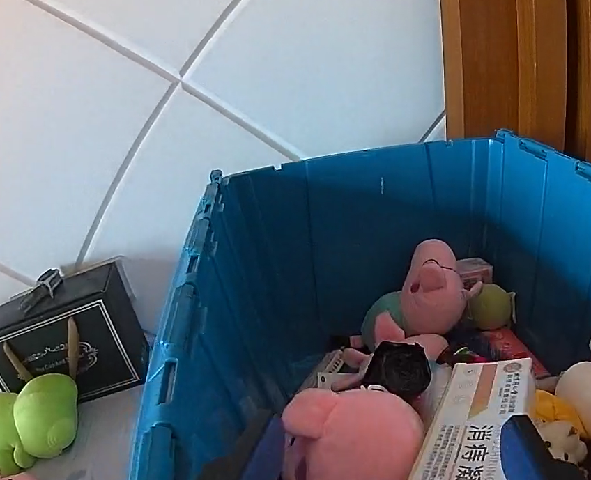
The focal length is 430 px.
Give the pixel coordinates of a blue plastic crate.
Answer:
[390,229]

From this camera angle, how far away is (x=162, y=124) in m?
0.63

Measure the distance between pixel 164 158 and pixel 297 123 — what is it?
21.1cm

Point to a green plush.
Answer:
(21, 417)

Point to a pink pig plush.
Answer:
(355, 452)

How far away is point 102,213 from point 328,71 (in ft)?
1.36

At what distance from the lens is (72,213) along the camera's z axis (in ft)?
2.10

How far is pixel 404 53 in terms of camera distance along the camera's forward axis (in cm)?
61.8

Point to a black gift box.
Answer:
(63, 334)

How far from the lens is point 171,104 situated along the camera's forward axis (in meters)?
0.62

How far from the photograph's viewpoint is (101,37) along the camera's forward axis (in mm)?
562

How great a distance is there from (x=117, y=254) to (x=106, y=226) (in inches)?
1.96

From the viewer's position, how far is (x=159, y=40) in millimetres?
587

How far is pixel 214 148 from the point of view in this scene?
64.8 centimetres

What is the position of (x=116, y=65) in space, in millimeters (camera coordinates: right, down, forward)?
(-287, -274, 588)

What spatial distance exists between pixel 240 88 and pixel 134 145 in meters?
0.18

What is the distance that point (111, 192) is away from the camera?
0.64 meters

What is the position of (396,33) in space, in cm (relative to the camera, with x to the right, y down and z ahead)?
(14.0, -33.0, 60.5)
